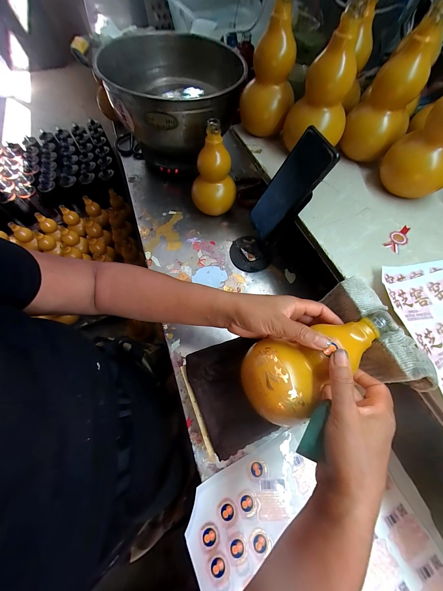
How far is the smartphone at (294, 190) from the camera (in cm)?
35.5
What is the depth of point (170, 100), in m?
0.45
